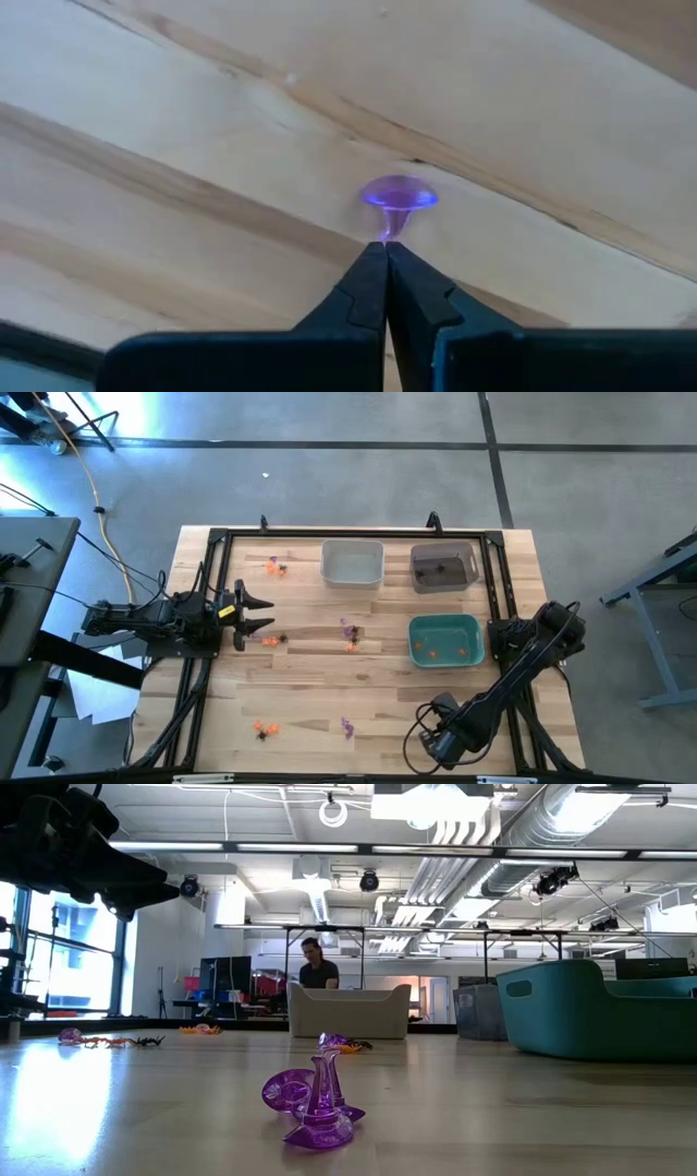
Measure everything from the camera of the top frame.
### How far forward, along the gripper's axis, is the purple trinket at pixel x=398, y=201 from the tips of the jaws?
0.6 in

